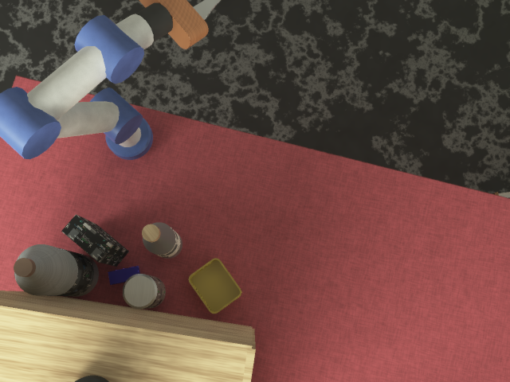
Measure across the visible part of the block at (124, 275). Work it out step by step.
Real size ~ 6.4 cm
Opposite edges: (109, 278), (140, 272)
Size in the image = sqrt((140 - 109)**2 + (278 - 272)**2) = 32 px
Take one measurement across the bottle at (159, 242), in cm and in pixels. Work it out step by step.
Real size ~ 5.8 cm
Opposite edges: (154, 253), (168, 226)
Size in the image = sqrt((168 - 154)**2 + (253 - 226)**2) = 30 px
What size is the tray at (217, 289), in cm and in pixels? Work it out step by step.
Real size ~ 9.4 cm
Opposite edges: (202, 267), (228, 304)
Size in the image = sqrt((228 - 202)**2 + (304 - 267)**2) = 45 px
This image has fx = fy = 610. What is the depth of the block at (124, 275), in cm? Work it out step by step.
Distance from the camera = focal length * real size / size in the image = 610 * 6.4 / 32 = 122.0 cm
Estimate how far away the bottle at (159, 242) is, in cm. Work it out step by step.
Distance from the camera = focal length * real size / size in the image = 610 * 5.8 / 30 = 117.9 cm
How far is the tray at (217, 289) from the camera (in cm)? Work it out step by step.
Distance from the camera = focal length * real size / size in the image = 610 * 9.4 / 45 = 127.4 cm
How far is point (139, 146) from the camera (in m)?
1.298
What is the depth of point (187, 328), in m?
0.880
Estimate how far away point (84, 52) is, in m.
0.947
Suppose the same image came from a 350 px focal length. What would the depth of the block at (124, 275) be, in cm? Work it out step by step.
Distance from the camera = focal length * real size / size in the image = 350 * 6.4 / 32 = 70.0 cm
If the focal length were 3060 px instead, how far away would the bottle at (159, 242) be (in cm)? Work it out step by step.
Distance from the camera = focal length * real size / size in the image = 3060 * 5.8 / 30 = 591.6 cm
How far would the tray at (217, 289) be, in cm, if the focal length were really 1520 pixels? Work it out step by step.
Distance from the camera = focal length * real size / size in the image = 1520 * 9.4 / 45 = 317.5 cm
